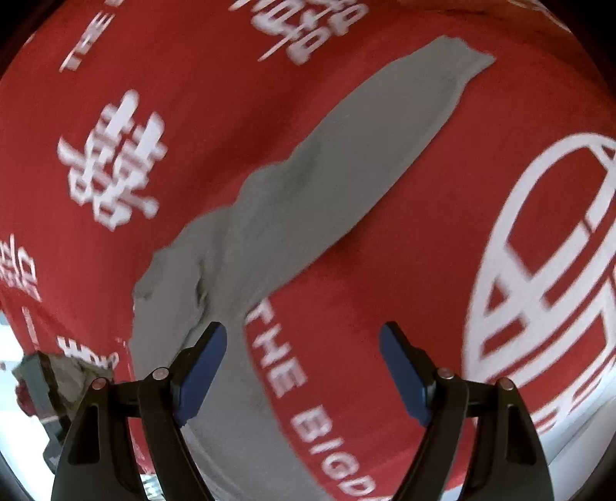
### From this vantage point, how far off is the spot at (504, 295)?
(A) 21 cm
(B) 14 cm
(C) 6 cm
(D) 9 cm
D

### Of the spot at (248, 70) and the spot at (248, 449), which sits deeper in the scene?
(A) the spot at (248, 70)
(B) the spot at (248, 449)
A

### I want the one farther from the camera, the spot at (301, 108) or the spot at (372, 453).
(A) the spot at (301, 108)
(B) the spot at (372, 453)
A

